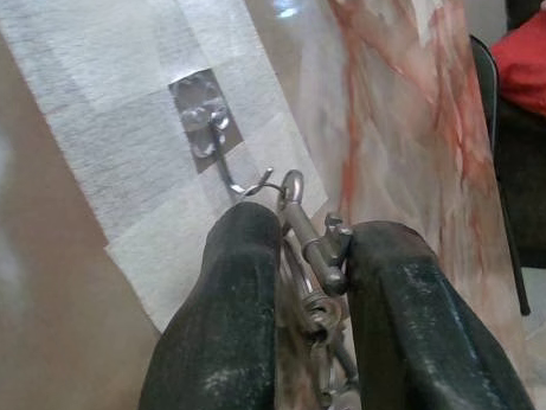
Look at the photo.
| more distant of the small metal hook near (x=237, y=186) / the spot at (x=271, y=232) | small metal hook near (x=237, y=186) |
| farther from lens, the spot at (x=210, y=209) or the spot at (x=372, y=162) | spot at (x=372, y=162) |
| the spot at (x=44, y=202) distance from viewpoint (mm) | 93 |
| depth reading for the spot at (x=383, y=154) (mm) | 248 |
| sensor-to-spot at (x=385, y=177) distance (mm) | 246 |
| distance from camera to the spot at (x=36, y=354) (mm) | 88 |
